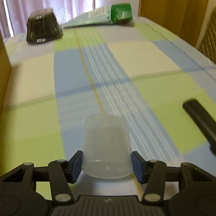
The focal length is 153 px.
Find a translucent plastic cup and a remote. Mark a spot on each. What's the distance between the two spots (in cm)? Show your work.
Translucent plastic cup: pixel (106, 146), depth ≈ 14.1 cm
Remote: pixel (202, 118), depth ≈ 21.2 cm
Difference in the image plane ≈ 15.5 cm
Depth difference = 21.2 - 14.1 = 7.1 cm
Straight-line distance = √(difference in the image plane² + depth difference²) = √(15.5² + 7.1²) = 17.0 cm
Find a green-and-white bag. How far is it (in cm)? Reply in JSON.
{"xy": [109, 14], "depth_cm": 47.1}
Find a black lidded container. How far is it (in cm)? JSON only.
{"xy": [43, 29], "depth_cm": 38.0}
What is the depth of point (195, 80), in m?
0.299
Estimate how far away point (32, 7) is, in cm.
97.1
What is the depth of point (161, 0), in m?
0.562
